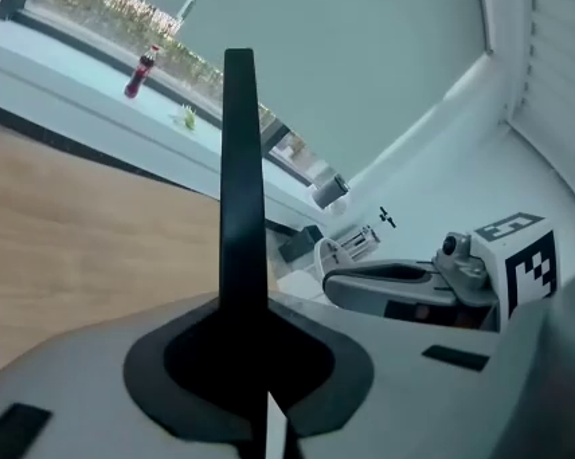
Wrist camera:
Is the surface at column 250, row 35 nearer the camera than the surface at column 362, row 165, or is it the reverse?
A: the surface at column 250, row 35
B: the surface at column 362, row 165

A

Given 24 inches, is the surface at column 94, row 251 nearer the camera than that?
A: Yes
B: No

A

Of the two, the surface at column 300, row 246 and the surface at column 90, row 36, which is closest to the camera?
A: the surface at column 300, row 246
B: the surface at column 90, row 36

B

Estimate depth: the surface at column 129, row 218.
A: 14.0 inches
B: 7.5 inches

A

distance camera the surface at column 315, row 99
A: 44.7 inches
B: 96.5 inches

A

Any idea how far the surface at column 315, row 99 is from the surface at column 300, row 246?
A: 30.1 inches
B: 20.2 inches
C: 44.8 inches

C

